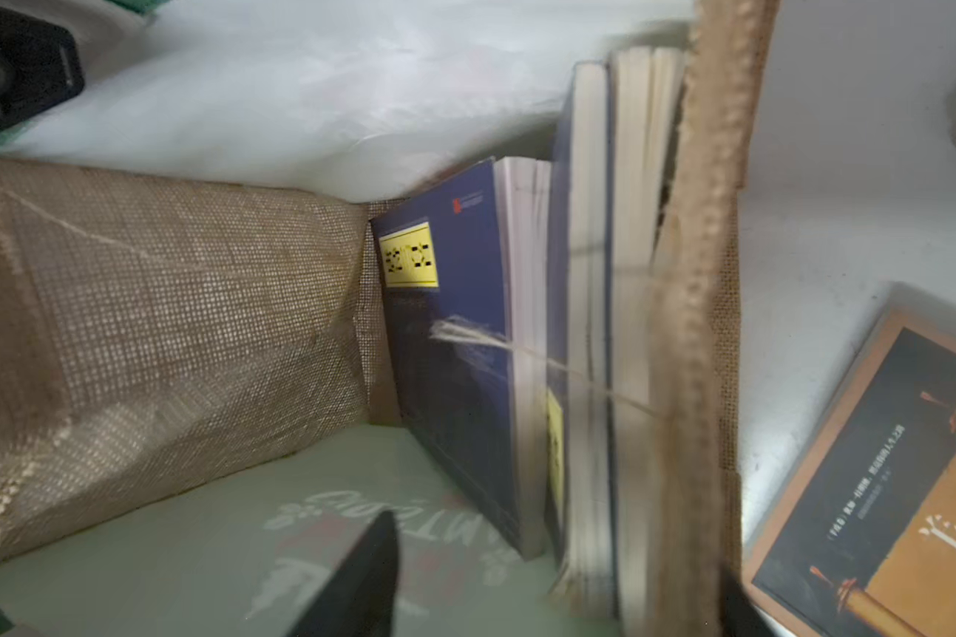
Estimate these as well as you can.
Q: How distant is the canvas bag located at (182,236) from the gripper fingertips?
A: approximately 20 centimetres
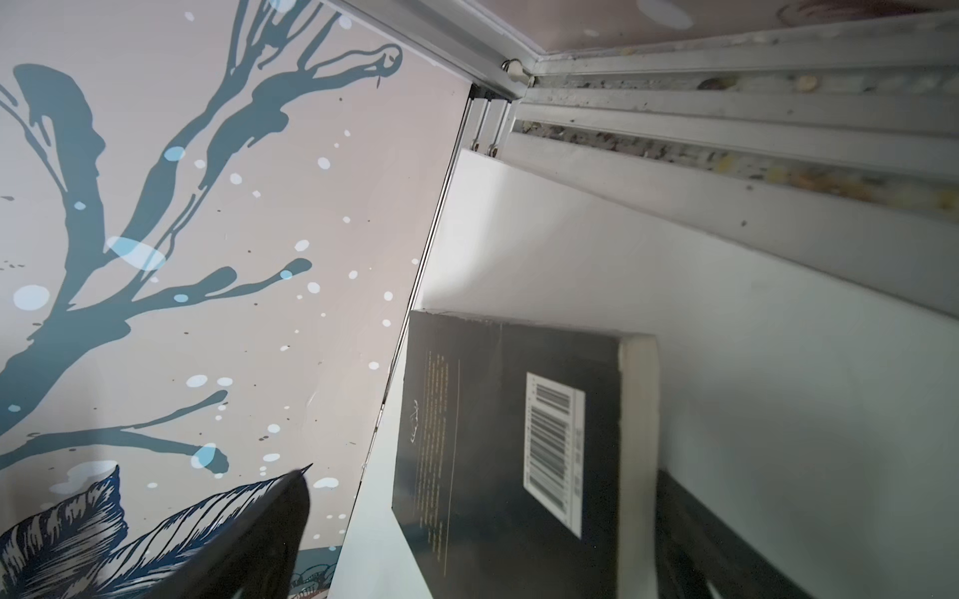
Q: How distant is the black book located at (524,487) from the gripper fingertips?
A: approximately 3 centimetres
